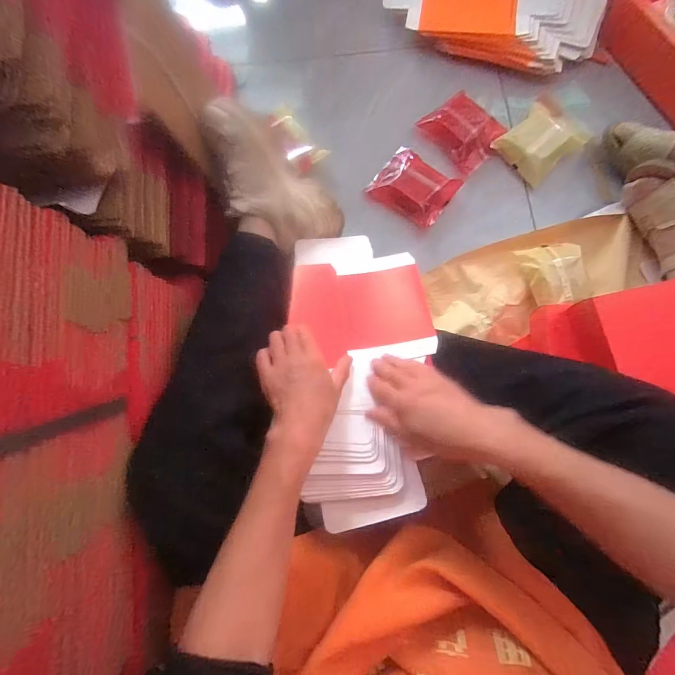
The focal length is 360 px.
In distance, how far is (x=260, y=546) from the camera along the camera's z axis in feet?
0.930

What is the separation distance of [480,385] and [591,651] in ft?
0.799

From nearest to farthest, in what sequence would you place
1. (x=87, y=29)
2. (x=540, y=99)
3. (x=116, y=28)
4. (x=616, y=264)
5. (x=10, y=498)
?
1. (x=10, y=498)
2. (x=87, y=29)
3. (x=116, y=28)
4. (x=616, y=264)
5. (x=540, y=99)

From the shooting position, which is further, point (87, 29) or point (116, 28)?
point (116, 28)

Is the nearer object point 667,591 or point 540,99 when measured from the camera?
point 667,591

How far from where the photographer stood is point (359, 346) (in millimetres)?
440

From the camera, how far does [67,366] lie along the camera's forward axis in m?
0.300

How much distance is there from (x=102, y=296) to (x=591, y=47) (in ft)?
2.850

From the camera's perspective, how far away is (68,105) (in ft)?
0.964

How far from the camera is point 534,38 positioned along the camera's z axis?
616 millimetres

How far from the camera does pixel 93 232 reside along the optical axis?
352 mm

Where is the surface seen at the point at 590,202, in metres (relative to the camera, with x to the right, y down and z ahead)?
(0.421, -0.225, 0.602)

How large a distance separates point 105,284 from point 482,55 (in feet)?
2.361

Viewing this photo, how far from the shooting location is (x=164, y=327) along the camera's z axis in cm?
42.8

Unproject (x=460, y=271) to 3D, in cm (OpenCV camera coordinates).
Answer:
(19.2, -10.3, 56.3)

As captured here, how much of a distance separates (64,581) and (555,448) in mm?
389

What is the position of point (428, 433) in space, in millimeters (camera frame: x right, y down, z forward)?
(83, 87, 328)

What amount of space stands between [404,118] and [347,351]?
492mm

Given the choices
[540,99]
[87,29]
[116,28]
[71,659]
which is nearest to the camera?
[71,659]

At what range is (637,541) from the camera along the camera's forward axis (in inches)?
10.20

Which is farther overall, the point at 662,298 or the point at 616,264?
the point at 616,264

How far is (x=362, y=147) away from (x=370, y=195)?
106mm

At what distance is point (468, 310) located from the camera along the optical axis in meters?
0.544
